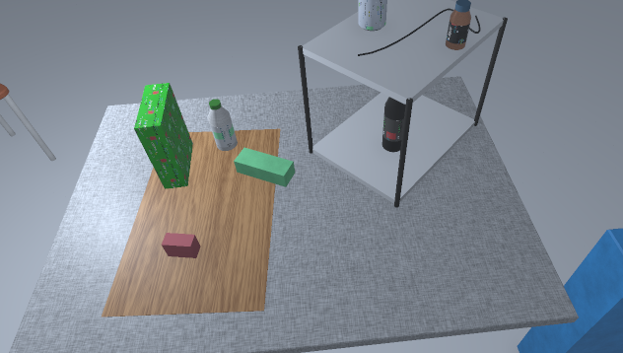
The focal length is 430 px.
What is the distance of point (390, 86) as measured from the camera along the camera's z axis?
850 millimetres

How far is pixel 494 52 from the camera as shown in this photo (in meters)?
1.056

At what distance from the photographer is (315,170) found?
3.835 ft

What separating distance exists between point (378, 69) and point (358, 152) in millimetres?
329

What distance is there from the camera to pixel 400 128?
1108mm

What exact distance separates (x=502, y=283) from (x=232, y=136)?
78.2 centimetres

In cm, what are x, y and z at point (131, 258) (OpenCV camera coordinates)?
(-41.4, 19.0, 102.7)

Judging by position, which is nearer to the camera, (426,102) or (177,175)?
(177,175)

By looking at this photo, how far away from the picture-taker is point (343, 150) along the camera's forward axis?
1.188 metres

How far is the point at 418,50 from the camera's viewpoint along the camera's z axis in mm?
926

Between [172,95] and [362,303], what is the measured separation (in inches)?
27.33

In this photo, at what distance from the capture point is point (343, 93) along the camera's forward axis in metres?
1.381

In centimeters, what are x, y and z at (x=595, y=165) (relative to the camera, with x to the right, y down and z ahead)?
(143.9, -5.7, 209.7)

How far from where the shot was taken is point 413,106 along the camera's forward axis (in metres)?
1.289

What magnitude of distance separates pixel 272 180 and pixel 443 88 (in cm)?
64.3

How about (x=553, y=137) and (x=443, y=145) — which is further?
(x=553, y=137)

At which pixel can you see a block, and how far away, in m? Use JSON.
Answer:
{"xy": [264, 167], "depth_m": 1.127}

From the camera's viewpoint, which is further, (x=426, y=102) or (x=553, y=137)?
(x=553, y=137)

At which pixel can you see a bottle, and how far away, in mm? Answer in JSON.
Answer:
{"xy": [221, 126], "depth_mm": 1173}
